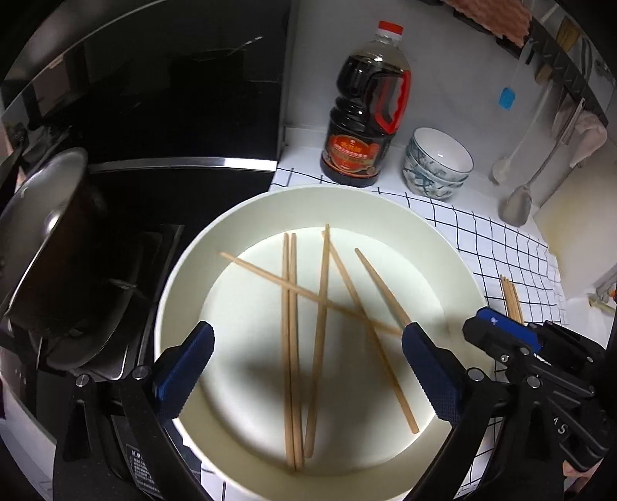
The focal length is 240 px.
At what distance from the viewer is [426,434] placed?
156 mm

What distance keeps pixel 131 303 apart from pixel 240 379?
127mm

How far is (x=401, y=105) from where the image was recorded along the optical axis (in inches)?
9.33

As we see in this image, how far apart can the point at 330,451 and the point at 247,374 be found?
101 mm

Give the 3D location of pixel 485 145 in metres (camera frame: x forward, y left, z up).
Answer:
(0.345, -0.366, 0.232)

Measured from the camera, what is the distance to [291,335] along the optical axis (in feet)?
0.655

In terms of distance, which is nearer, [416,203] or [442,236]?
[442,236]

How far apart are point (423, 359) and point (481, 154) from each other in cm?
49.6

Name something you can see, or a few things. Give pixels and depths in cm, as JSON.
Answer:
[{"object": "white plate", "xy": [424, 231], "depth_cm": 23.0}]

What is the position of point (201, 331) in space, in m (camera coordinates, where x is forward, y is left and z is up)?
(0.095, 0.048, -0.033)

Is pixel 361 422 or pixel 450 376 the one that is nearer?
pixel 450 376

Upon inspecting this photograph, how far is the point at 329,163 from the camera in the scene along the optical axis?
339 millimetres

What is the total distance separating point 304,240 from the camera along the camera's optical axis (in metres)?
0.258

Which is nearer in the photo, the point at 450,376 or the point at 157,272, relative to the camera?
the point at 450,376

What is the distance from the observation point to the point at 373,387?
188 mm

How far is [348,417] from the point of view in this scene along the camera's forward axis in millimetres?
171

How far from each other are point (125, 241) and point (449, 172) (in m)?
0.430

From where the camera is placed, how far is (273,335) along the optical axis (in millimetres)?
202
